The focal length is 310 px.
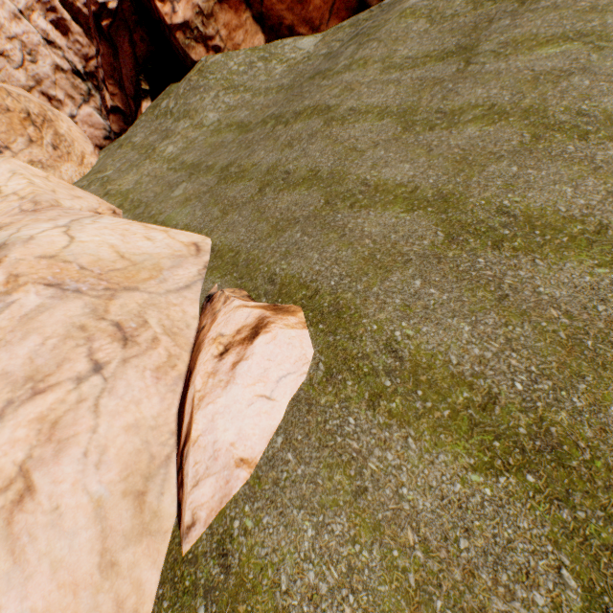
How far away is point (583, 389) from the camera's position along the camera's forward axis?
10.7ft

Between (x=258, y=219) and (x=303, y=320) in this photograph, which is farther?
(x=258, y=219)

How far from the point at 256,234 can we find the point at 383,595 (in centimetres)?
690

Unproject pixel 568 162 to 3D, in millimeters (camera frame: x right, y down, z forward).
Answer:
(4510, -2482, 5277)

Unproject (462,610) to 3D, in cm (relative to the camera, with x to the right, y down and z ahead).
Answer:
(135, 264, 266)

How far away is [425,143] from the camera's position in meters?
7.21

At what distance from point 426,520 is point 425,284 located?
3.05 metres

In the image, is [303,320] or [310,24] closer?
[303,320]

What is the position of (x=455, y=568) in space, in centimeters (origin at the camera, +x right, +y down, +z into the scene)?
(137, 241, 282)

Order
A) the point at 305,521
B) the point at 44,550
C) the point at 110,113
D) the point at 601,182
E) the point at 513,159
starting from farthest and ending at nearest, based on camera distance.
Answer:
1. the point at 110,113
2. the point at 513,159
3. the point at 601,182
4. the point at 44,550
5. the point at 305,521

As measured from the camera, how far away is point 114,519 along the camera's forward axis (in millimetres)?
3812

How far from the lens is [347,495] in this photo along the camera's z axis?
3324 millimetres

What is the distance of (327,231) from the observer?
254 inches

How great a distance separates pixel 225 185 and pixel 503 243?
9.03 metres

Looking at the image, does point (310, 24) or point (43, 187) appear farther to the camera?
point (310, 24)

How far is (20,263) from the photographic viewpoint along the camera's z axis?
6.52 m

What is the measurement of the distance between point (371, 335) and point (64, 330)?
18.1 feet

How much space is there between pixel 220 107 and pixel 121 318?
54.5ft

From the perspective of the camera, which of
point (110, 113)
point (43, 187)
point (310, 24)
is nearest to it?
point (43, 187)

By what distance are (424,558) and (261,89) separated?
20504mm

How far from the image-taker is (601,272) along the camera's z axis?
393cm

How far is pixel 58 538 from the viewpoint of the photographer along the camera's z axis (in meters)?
3.62

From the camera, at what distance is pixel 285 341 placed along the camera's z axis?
4805mm
